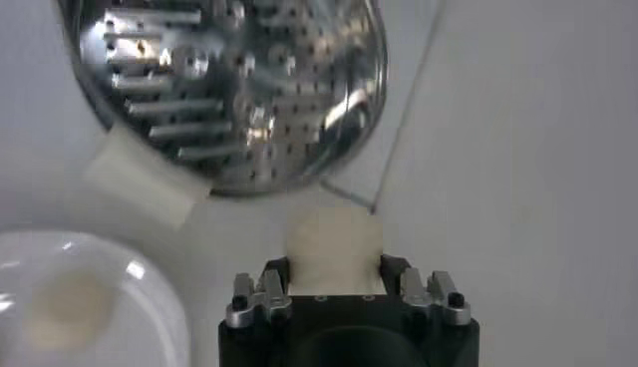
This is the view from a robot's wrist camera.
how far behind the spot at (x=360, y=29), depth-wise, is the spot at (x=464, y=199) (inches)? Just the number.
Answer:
11.9
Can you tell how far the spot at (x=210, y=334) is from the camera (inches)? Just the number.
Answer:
17.8
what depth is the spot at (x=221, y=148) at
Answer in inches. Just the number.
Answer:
13.3
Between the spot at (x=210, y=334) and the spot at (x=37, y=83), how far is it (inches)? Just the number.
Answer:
14.9
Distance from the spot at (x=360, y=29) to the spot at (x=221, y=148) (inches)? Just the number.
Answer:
8.2
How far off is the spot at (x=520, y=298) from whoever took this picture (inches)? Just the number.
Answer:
29.1
